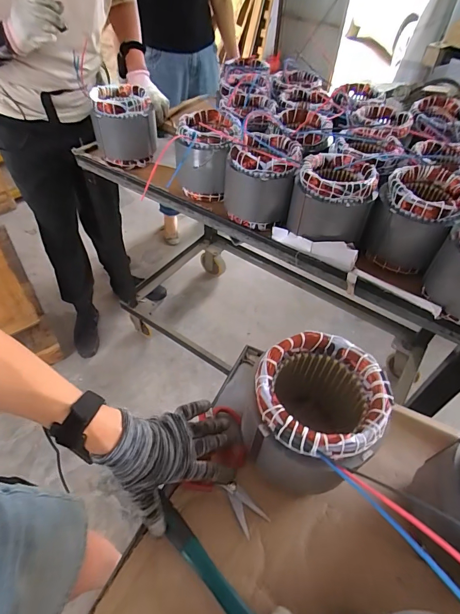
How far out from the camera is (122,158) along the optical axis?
94.9 centimetres

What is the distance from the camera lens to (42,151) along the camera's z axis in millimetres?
1043

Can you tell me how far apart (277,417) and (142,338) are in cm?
128.4

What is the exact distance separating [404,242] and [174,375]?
1.098 meters

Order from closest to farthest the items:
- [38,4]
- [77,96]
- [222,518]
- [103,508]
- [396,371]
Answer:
[222,518] < [38,4] < [77,96] < [103,508] < [396,371]

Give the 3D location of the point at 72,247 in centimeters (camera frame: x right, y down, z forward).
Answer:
(-57.8, -21.9, 128.9)

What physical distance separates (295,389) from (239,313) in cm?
123.3

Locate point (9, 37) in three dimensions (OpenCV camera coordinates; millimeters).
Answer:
(-454, -553, 721)

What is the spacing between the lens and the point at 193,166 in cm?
79.5

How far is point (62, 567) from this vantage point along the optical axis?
1.601 feet

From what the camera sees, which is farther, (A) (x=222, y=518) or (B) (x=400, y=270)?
(B) (x=400, y=270)

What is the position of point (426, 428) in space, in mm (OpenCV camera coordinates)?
(281, 174, 503)

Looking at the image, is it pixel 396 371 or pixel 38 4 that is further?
pixel 396 371

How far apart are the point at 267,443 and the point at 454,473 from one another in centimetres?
20.7

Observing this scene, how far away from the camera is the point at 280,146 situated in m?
0.756

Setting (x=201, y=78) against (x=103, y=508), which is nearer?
(x=103, y=508)

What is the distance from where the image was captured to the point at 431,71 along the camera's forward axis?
83.97 inches

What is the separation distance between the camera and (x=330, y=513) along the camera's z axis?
431 millimetres

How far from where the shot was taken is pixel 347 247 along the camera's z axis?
25.79 inches

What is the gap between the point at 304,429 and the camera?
13.39 inches

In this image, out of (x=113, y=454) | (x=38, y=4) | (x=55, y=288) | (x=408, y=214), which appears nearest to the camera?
(x=113, y=454)

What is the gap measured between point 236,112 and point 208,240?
0.867 meters

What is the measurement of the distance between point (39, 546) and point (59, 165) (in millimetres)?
1026
